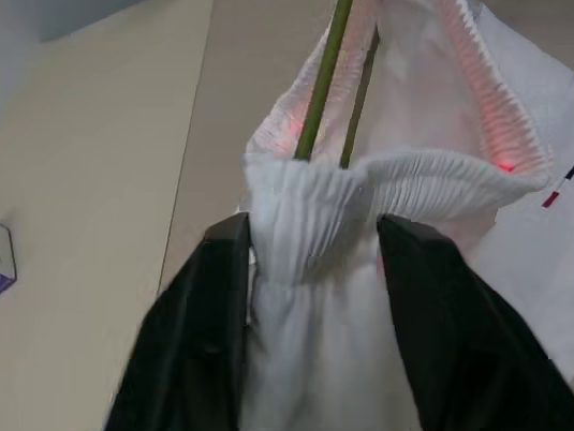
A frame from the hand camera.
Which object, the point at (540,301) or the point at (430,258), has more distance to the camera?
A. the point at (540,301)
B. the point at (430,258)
A
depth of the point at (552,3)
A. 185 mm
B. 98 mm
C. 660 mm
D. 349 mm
D
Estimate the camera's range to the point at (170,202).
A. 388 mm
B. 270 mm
A
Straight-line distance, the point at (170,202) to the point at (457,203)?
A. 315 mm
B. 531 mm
A
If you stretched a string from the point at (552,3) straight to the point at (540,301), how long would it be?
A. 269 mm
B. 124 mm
A
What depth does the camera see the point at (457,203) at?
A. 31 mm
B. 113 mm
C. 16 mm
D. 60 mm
B
